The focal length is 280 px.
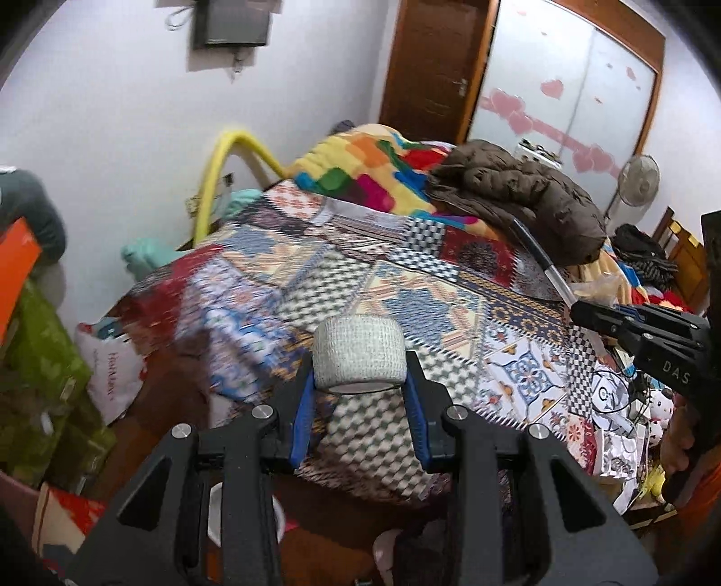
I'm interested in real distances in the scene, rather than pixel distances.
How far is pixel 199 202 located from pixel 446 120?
2.410 metres

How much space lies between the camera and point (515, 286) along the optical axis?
62.3cm

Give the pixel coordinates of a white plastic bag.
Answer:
(113,374)

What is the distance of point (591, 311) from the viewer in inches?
5.52

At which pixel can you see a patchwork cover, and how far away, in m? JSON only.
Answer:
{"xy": [361, 271], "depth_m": 0.551}

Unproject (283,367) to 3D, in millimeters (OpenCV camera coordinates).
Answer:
(-113, 113, 383)

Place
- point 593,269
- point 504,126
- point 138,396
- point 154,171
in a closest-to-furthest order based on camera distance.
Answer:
1. point 593,269
2. point 138,396
3. point 154,171
4. point 504,126

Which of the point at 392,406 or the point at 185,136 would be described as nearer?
the point at 392,406

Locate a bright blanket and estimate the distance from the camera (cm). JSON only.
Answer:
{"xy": [361, 167], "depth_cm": 78.2}

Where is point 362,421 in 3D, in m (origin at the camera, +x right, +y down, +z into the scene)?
(0.001, 0.191, 0.371)

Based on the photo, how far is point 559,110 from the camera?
136.8 centimetres

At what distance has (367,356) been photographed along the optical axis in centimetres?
9.1

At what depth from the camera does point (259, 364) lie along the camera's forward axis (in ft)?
1.213

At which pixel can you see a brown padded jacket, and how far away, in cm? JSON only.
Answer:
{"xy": [518, 194], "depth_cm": 57.8}

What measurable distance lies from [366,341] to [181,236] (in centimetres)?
130.9

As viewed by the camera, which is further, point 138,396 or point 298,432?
point 138,396

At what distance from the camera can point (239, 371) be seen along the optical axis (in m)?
0.370

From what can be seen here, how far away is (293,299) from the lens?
47.2 centimetres

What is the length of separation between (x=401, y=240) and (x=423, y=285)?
20.1 centimetres

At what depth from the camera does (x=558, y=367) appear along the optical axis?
1.394 ft

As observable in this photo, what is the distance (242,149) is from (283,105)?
15.84 inches
